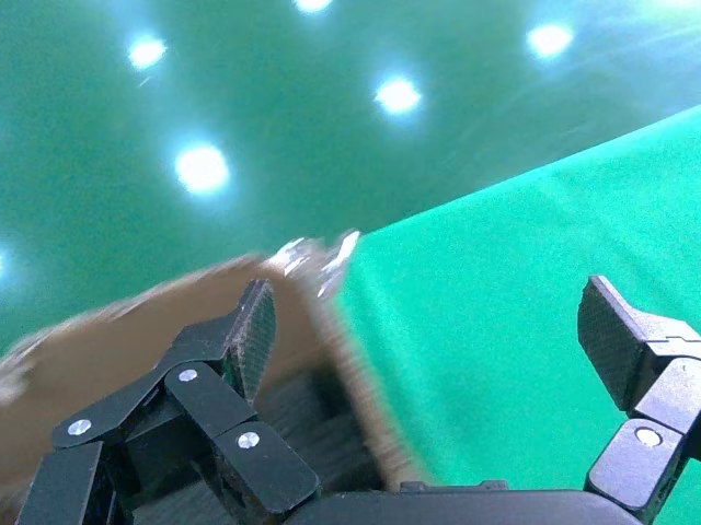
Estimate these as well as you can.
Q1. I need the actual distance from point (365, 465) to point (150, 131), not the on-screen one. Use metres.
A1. 0.414 metres

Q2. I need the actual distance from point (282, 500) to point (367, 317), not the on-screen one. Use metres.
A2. 0.364 metres

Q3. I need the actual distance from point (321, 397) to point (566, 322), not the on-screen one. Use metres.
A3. 0.232 metres

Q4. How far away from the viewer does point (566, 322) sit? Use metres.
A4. 0.422 metres

